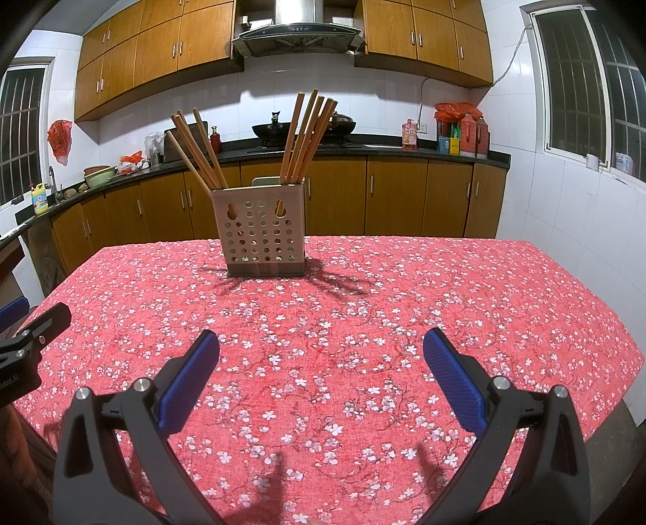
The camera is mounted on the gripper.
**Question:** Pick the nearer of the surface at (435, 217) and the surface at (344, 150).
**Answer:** surface at (344, 150)

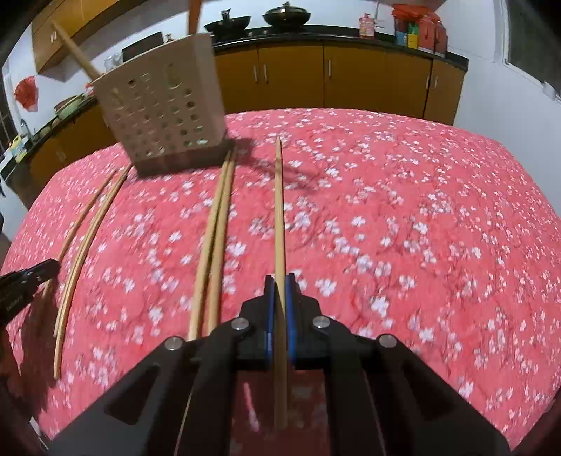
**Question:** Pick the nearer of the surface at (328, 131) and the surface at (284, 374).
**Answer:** surface at (284, 374)

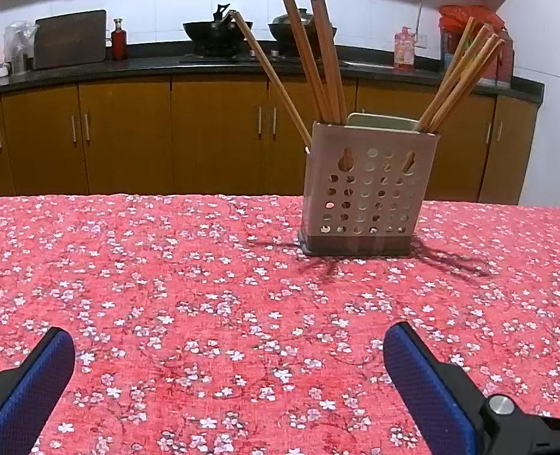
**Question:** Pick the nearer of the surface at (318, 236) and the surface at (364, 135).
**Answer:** surface at (364, 135)

